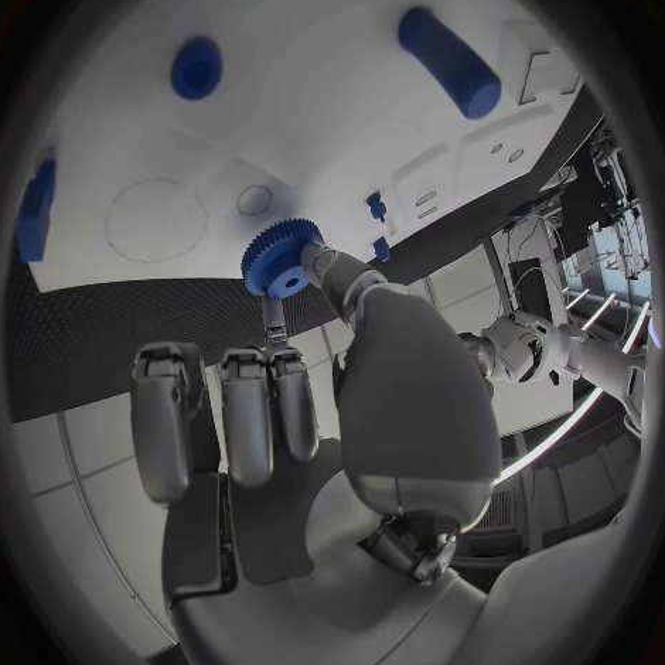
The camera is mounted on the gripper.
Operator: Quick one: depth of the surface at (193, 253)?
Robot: Approx. 12.0 cm.
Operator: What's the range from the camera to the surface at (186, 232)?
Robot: Approx. 9.9 cm.
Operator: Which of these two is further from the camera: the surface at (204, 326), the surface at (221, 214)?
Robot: The surface at (204, 326).
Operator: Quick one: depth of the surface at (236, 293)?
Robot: Approx. 24.3 cm.
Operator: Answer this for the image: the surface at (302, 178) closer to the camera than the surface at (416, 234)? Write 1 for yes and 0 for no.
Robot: 1
